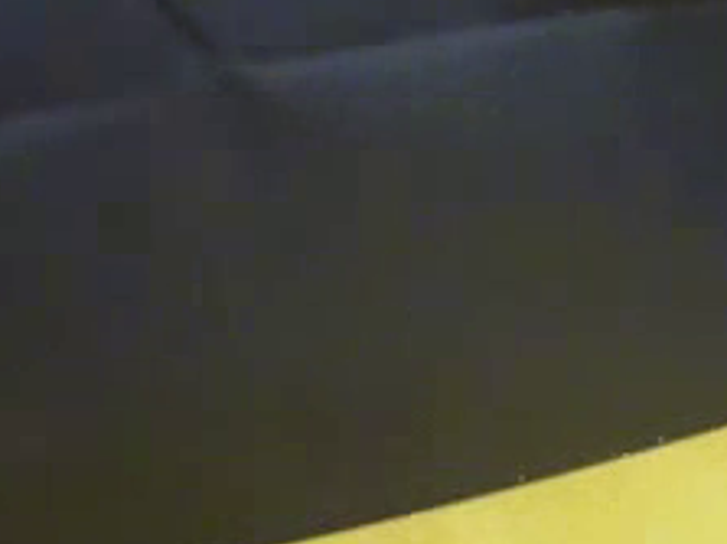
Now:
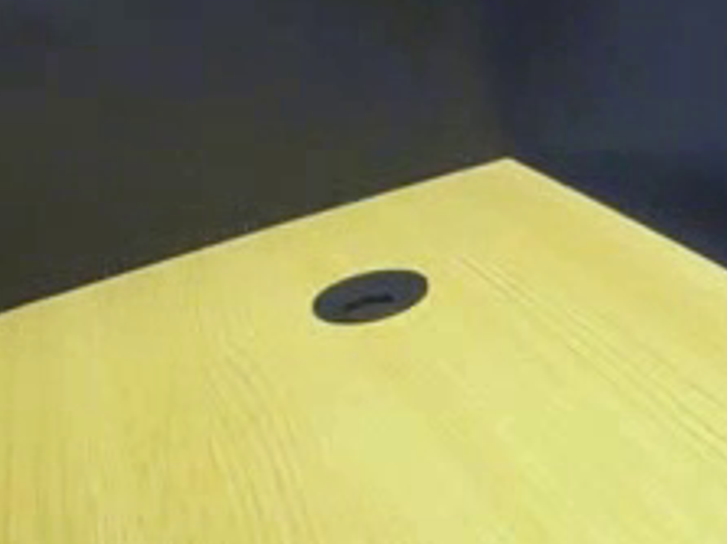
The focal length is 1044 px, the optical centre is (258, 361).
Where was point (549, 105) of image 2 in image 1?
out of view
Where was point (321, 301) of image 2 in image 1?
out of view
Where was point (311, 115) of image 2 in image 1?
out of view
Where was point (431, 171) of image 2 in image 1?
out of view
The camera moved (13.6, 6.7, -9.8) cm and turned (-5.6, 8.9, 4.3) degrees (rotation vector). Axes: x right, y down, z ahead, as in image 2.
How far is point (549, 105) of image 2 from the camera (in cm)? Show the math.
Match in image 1: out of view, so can't triangulate
Estimated depth ≈ 59.0 cm
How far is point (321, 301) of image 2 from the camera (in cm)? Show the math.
Match in image 1: out of view, so can't triangulate
Estimated depth ≈ 48.6 cm
